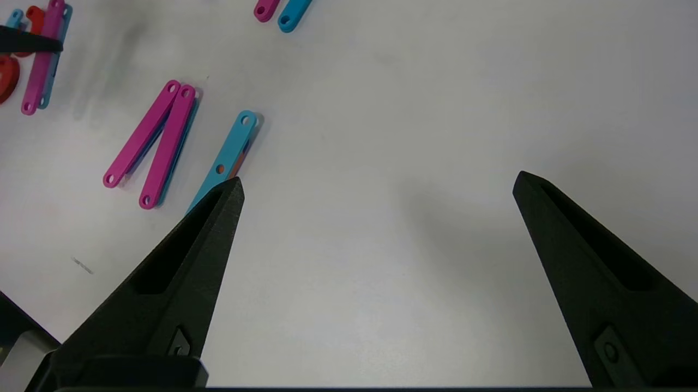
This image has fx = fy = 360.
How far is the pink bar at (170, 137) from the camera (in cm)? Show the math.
Physical size ≈ 13.0 cm
Edge pixels: (146, 209), (189, 85)
Size in the image = √((189 − 146)² + (209 − 85)²) = 131 px
Distance from the camera = focal length × physical size ÷ size in the image = 360 × 13.0 ÷ 131 = 35.7 cm
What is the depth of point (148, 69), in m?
0.392
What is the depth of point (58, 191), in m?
0.395
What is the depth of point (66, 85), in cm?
43.0
